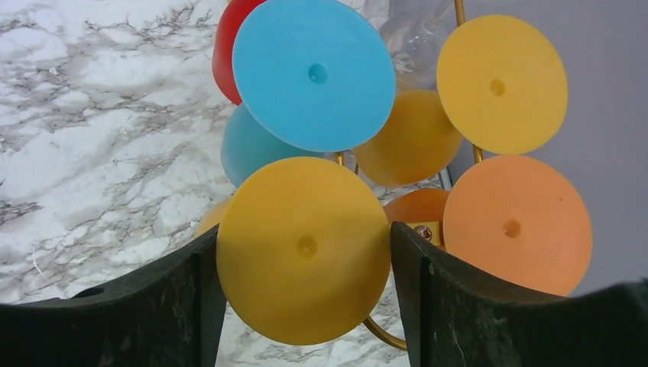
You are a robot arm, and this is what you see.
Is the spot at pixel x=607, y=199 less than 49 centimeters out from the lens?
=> Yes
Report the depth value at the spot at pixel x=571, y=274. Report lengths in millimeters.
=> ~158 millimeters
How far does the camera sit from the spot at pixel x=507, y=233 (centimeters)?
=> ~17 centimeters
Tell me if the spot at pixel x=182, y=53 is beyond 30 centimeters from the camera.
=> Yes
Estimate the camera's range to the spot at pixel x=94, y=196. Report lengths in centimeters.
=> ~44 centimeters
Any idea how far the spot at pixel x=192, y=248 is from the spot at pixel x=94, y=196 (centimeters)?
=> ~42 centimeters
